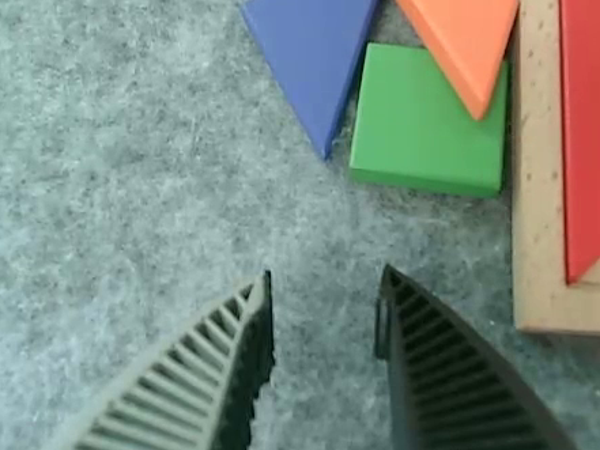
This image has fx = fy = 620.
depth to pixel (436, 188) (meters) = 0.141
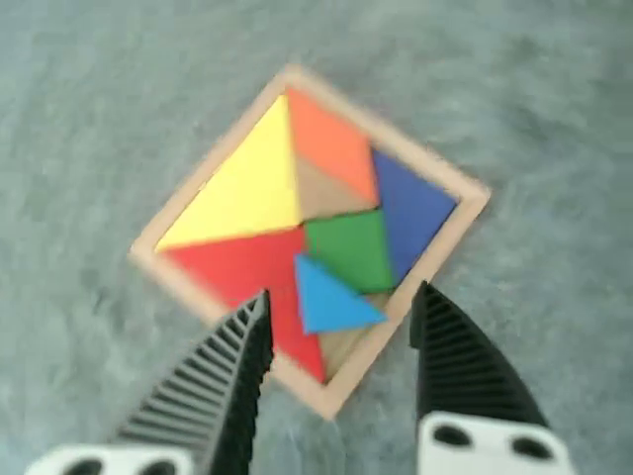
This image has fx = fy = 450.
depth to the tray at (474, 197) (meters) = 0.199
